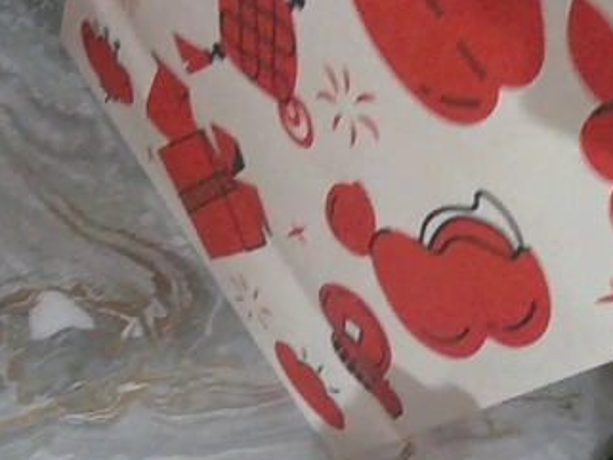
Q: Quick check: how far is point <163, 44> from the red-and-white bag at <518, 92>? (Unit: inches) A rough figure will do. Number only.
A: 6
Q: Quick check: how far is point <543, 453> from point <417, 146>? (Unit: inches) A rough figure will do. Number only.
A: 9
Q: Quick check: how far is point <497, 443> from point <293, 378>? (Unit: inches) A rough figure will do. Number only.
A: 4
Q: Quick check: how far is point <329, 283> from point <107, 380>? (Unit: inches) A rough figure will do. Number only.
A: 4
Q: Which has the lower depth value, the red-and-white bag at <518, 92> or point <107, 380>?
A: red-and-white bag at <518, 92>
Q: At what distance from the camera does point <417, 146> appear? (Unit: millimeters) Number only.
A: 180
